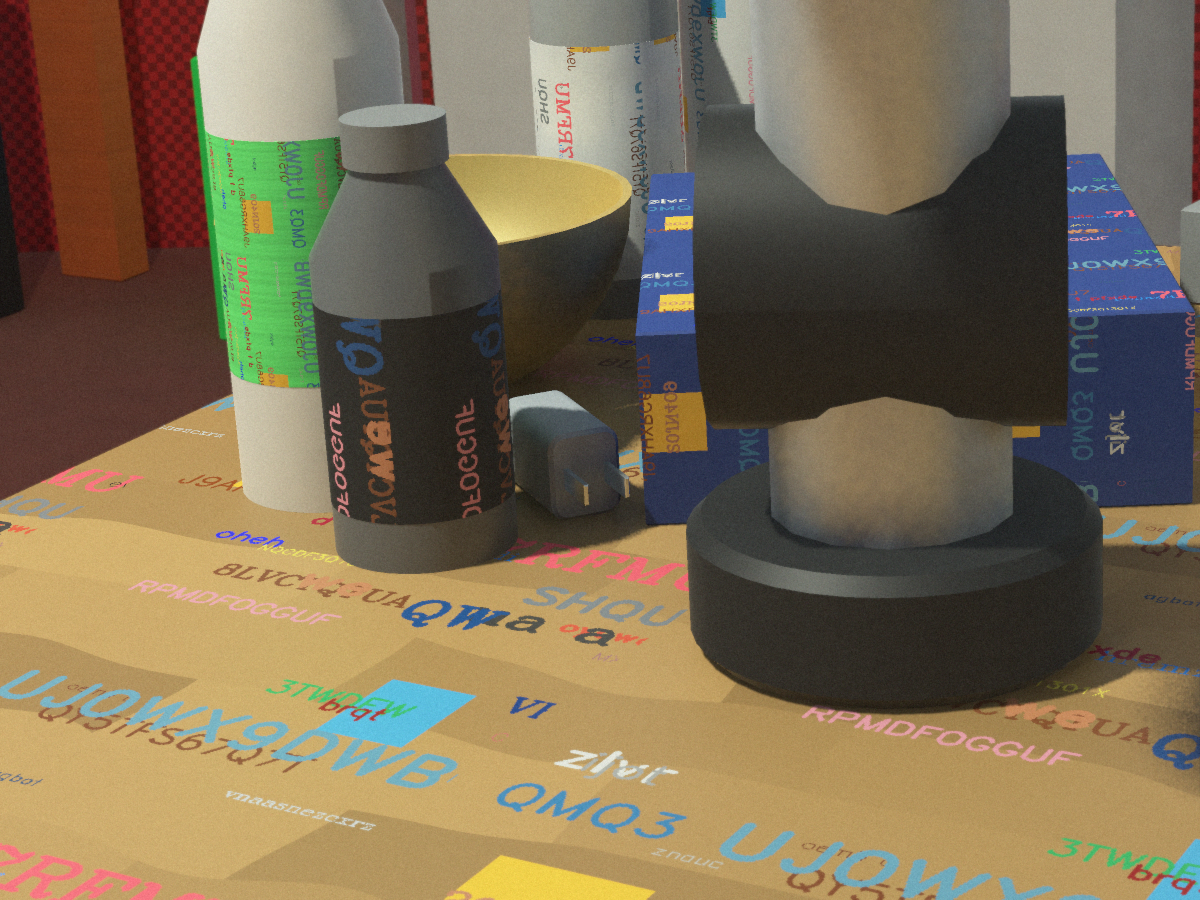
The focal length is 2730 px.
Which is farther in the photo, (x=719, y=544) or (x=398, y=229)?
(x=398, y=229)

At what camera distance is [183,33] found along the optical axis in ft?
14.22

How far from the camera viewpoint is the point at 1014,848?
0.60 m

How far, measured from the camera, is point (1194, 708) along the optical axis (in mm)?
661

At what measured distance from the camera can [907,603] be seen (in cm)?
65.7

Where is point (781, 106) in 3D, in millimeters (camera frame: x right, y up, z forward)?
(43, 82, 648)

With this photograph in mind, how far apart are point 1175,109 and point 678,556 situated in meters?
1.96

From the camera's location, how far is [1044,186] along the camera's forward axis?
25.30 inches

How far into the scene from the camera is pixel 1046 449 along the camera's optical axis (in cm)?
78.9

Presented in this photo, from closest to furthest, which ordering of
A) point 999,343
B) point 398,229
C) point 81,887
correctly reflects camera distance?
point 81,887
point 999,343
point 398,229

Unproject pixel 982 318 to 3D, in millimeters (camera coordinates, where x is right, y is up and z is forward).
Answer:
(90, 31, 644)

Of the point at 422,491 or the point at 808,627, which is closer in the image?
the point at 808,627

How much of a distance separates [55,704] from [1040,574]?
9.96 inches

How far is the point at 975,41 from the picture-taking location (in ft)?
2.09

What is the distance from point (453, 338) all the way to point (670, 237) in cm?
14.7

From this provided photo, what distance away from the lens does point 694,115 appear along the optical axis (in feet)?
3.39

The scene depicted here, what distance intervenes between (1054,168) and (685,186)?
31.7 cm
